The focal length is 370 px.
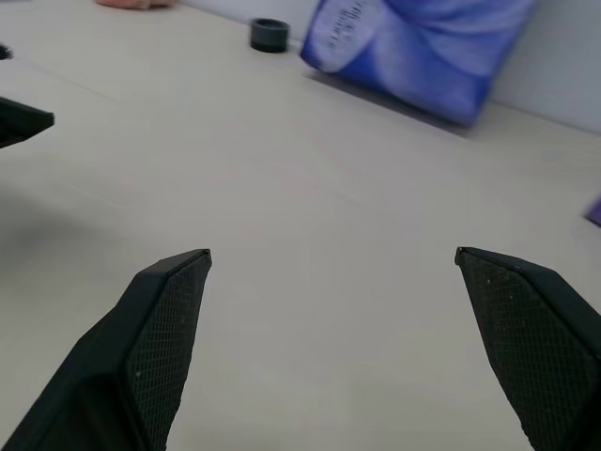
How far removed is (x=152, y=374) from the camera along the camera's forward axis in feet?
0.21

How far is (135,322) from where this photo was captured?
0.06m

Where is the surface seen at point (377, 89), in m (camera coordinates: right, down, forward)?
(0.101, -0.175, 0.470)

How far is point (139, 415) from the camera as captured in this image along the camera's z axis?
6.0 cm

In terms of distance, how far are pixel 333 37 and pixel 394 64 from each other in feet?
0.28

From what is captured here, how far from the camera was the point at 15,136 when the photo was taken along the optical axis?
192 mm

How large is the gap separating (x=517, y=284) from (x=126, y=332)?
0.08 m

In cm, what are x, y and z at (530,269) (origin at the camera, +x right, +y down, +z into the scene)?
(4.9, 0.9, 7.8)

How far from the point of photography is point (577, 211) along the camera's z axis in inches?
13.13

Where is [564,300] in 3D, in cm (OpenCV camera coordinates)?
(4.9, 1.4, 6.8)

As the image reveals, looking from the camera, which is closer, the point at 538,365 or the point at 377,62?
the point at 538,365

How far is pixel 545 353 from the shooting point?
0.220ft

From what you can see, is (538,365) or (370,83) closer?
(538,365)

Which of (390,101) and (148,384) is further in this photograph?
(390,101)

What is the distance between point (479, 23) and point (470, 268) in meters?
0.42

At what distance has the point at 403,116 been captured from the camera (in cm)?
43.5

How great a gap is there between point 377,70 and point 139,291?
45.1 centimetres

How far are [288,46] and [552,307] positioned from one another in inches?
23.23

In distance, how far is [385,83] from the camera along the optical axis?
0.45 meters

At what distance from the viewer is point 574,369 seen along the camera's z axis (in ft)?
0.20
